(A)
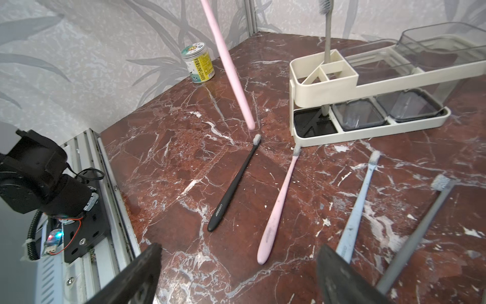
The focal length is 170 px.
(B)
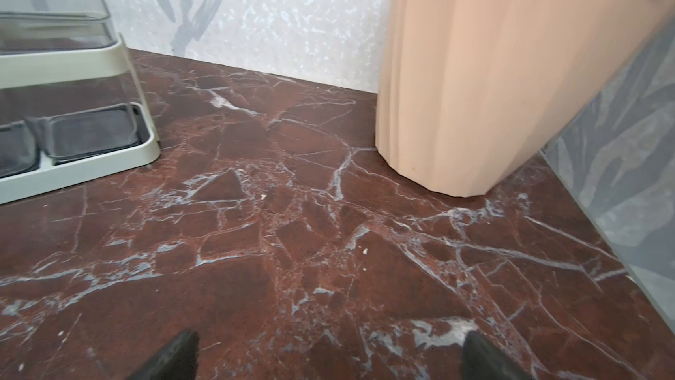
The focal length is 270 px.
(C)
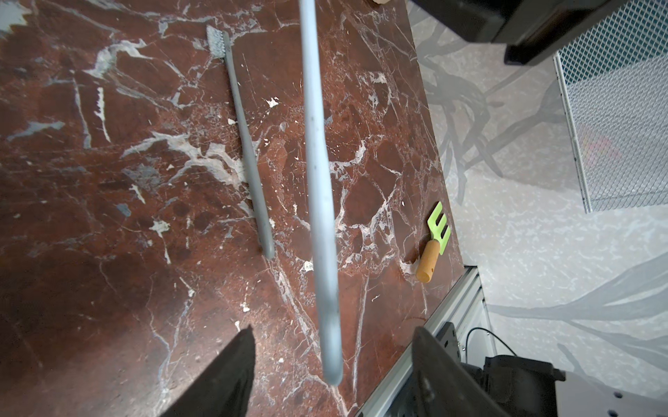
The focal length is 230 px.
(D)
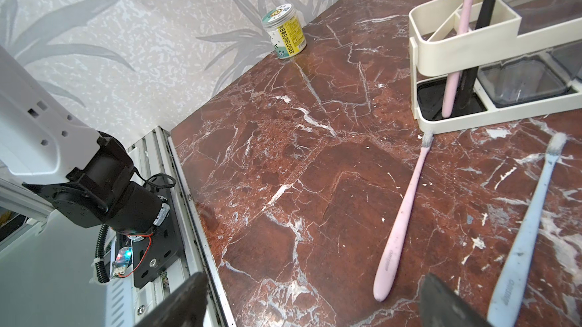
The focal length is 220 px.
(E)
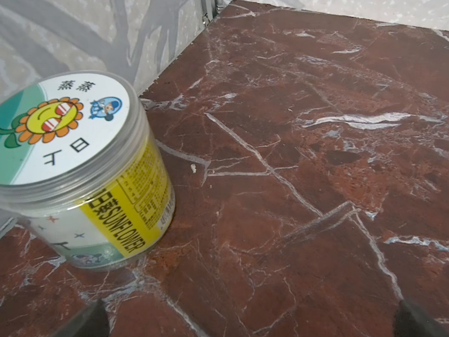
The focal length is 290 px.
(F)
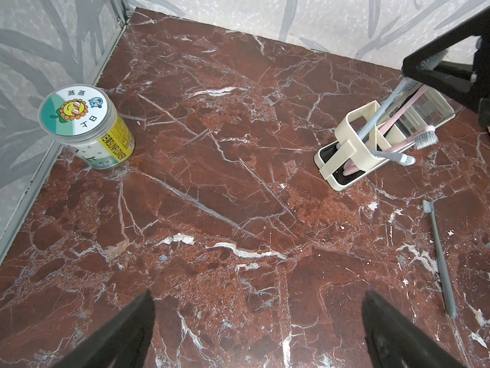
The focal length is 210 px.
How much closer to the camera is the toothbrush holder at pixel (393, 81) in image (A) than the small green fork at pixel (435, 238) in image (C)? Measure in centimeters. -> 20.5cm
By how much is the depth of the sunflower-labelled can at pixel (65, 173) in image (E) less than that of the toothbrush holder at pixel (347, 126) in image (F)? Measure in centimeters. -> 17.6cm
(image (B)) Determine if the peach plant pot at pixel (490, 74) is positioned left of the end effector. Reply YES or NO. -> NO
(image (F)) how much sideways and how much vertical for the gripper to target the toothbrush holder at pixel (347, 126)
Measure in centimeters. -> right by 13.0cm; up by 2.2cm
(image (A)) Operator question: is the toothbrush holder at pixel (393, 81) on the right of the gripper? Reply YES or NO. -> YES
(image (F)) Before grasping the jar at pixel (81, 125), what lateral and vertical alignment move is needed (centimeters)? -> left by 22.4cm; up by 3.1cm
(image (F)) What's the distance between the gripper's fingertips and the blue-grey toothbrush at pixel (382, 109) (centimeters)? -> about 28.2cm
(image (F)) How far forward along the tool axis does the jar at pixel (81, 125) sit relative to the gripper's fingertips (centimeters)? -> about 20.6cm
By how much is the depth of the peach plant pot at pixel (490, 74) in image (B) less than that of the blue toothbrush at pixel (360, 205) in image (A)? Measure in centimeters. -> 4.0cm
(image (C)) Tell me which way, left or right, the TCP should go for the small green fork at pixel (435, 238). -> right
